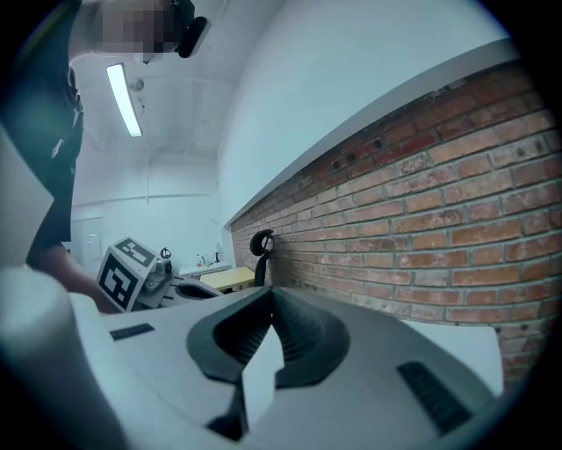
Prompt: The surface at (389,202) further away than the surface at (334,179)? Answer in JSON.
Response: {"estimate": false}

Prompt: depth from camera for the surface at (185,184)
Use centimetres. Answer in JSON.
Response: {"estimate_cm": 211.8}

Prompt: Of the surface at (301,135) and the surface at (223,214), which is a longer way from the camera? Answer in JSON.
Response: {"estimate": "surface at (223,214)"}

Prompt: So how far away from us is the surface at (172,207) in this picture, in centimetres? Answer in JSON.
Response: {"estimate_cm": 194.4}

